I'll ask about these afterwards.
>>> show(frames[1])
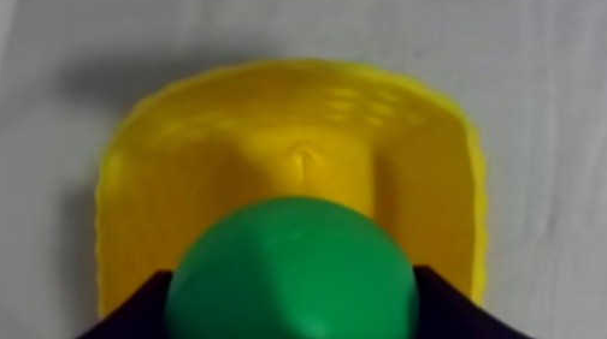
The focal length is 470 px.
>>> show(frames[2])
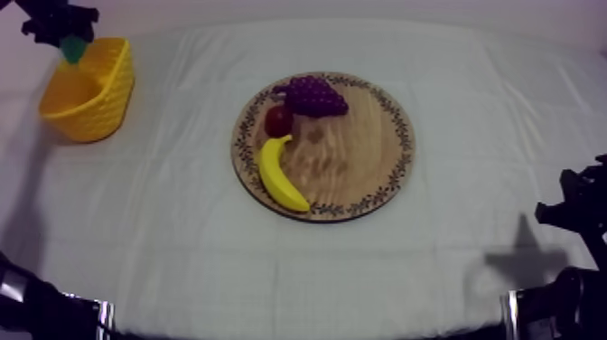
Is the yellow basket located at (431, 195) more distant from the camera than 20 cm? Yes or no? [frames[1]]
Yes
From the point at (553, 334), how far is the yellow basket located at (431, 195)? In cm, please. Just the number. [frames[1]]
17.2
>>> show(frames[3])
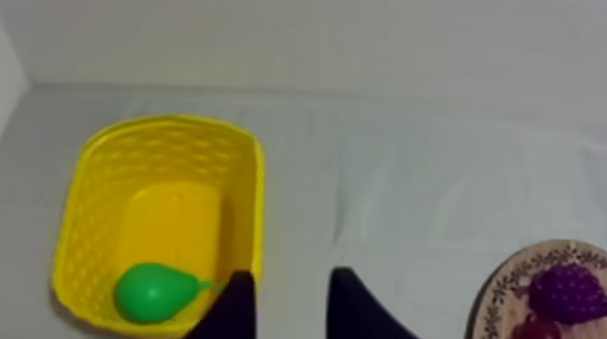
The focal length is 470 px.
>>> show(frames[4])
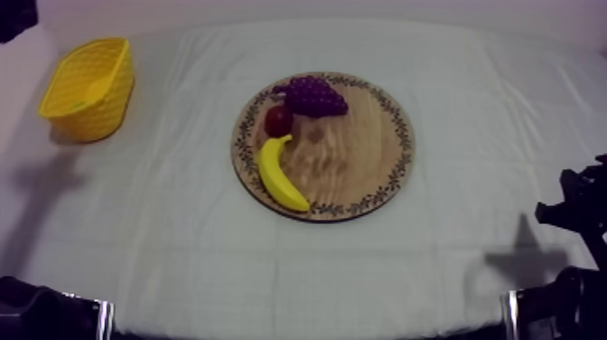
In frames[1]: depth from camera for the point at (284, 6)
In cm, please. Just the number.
35.6
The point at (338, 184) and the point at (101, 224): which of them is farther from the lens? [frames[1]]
point at (338, 184)
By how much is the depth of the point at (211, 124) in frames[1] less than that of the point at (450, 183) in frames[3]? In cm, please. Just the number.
31.7
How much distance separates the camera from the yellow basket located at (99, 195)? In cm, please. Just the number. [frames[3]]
47.9
